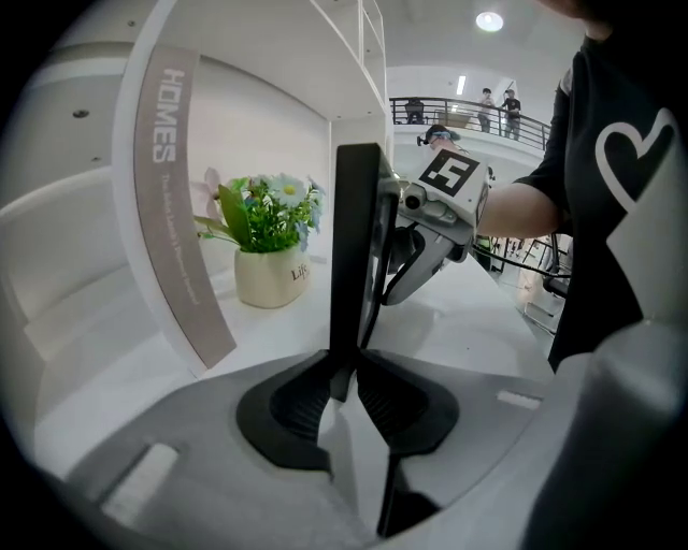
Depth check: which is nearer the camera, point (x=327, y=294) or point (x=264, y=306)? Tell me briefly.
Looks like point (x=264, y=306).
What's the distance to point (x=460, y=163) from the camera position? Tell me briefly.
Estimated at 0.133 meters.
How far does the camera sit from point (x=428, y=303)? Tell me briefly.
Roughly 0.238 meters.
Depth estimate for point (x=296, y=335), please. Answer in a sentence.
That's 0.175 meters.
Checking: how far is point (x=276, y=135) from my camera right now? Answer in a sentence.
That's 0.379 meters.
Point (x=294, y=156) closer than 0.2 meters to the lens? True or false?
False
